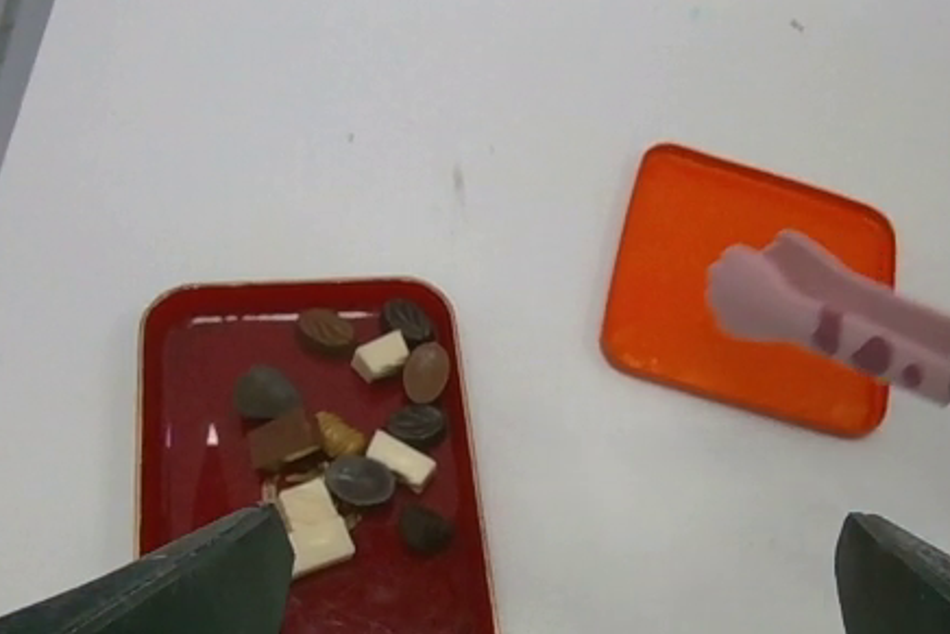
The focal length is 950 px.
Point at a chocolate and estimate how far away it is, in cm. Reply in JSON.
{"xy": [360, 478], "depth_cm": 48.4}
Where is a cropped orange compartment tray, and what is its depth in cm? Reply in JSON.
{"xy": [707, 205], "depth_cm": 64.1}
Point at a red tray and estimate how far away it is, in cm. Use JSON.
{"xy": [393, 606], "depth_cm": 47.9}
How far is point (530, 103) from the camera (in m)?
0.650
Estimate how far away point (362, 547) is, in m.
0.488
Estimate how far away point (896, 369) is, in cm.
39.0
